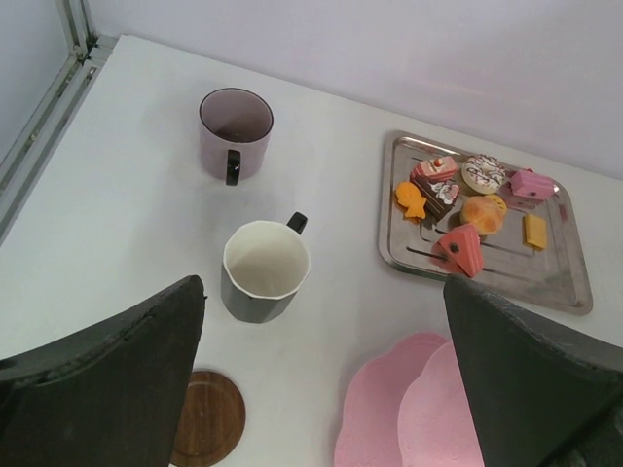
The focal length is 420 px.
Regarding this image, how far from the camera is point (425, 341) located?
49.7 centimetres

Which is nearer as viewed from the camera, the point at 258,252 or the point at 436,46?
the point at 258,252

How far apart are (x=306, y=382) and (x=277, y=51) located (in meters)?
0.491

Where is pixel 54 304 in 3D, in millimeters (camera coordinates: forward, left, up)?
(442, 266, -73)

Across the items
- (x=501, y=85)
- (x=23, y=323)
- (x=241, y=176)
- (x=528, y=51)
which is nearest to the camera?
(x=23, y=323)

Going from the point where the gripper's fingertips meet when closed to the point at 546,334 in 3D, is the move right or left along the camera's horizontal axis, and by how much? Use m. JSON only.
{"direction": "right", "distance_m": 0.047}

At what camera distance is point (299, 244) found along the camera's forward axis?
42.2 cm

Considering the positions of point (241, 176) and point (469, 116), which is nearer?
point (241, 176)

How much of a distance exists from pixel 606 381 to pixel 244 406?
0.424 m

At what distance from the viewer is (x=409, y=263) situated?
0.576m

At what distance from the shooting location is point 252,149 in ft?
1.668

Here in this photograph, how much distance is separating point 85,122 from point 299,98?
31.1cm

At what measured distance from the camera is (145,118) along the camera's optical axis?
0.586m

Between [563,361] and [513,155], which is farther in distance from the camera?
[513,155]

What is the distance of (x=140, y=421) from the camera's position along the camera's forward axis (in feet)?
0.328

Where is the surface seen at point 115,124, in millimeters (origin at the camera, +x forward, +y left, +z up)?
(569, 262, 147)

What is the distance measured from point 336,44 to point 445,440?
1.798ft

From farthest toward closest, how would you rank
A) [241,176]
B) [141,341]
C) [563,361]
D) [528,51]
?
[528,51], [241,176], [141,341], [563,361]

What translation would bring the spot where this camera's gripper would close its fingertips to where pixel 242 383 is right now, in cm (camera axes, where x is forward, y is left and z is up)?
(29.8, 7.8, -14.2)

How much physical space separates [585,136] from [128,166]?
2.469 feet

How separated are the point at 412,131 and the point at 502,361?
2.161 feet

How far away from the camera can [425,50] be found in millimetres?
624

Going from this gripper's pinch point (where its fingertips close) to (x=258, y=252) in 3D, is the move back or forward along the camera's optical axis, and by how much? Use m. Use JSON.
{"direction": "forward", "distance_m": 0.308}

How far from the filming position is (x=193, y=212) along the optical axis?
0.533 metres

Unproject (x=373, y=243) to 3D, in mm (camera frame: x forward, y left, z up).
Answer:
(578, -86, -14)

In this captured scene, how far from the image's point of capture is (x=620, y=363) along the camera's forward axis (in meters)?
0.070

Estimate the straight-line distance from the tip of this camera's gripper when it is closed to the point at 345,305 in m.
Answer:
0.381
